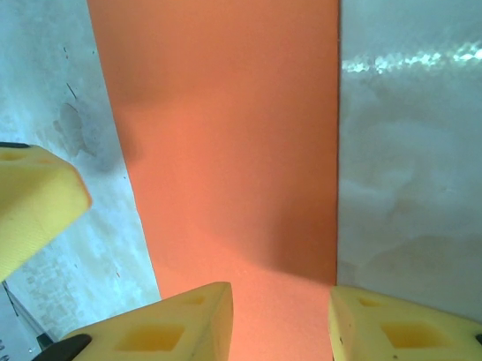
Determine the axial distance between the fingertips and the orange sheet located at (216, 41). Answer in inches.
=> 1.0in
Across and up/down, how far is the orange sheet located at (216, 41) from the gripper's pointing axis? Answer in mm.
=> Left: 17mm, up: 63mm
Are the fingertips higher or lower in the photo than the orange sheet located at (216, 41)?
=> Lower
